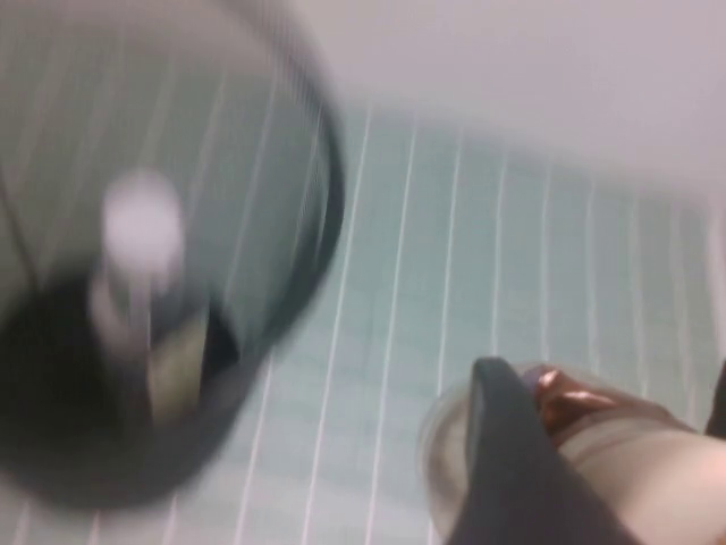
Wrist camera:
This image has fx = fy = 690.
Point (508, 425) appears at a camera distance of 9 cm.
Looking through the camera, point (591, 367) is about 60 cm away.
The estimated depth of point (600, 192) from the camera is 70 cm.
